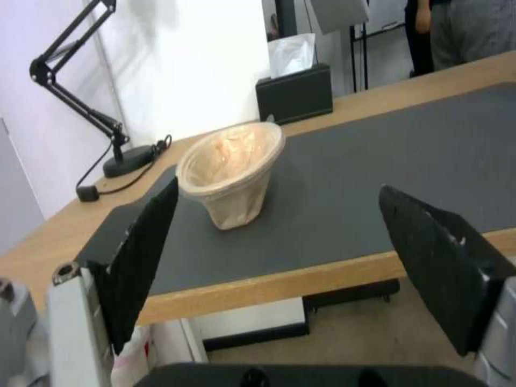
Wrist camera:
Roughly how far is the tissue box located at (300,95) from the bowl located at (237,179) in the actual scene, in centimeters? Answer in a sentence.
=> Going straight from the tissue box located at (300,95) to the bowl located at (237,179) covers 45.6 cm.
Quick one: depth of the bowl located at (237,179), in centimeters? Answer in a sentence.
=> In this image, the depth of the bowl located at (237,179) is roughly 28.4 cm.
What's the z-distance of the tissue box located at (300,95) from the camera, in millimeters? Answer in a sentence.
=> The camera is separated from the tissue box located at (300,95) by 681 mm.
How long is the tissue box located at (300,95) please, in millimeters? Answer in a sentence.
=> The longest visible dimension of the tissue box located at (300,95) is 190 mm.
